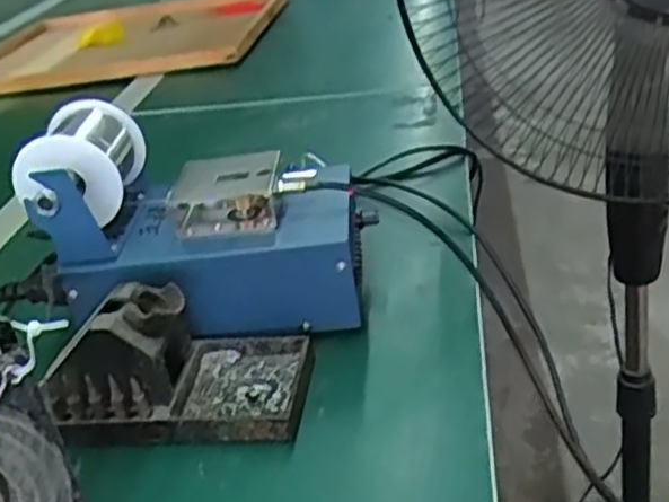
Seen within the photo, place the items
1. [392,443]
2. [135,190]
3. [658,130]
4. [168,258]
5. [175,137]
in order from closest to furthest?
[392,443] < [168,258] < [135,190] < [658,130] < [175,137]

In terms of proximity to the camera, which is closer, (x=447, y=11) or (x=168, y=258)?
(x=168, y=258)

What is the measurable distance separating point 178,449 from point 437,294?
19.1 centimetres

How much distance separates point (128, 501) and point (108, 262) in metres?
0.147

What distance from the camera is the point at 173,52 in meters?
1.251

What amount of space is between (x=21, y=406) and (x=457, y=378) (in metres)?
0.233

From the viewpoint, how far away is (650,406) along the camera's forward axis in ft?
3.043

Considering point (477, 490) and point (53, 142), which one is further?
point (53, 142)

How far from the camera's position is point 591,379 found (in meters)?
1.566

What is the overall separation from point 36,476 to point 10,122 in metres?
0.807

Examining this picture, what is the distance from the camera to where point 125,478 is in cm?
42.1

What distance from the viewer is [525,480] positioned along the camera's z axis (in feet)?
4.640

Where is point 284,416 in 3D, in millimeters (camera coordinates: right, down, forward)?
(-26, 88, 429)

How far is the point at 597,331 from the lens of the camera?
1725 mm

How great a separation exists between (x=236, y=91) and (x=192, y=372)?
0.743 m

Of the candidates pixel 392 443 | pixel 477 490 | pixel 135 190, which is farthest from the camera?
pixel 135 190

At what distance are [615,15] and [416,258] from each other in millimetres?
233

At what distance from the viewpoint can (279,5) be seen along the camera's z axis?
1370mm

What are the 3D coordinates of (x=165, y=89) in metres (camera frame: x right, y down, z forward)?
(-0.247, -0.236, 1.182)

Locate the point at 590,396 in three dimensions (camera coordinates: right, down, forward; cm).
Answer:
(47.5, 27.0, 148.5)

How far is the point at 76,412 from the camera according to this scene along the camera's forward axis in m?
0.450

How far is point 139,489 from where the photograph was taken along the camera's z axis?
1.355ft

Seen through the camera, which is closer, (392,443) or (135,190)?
(392,443)
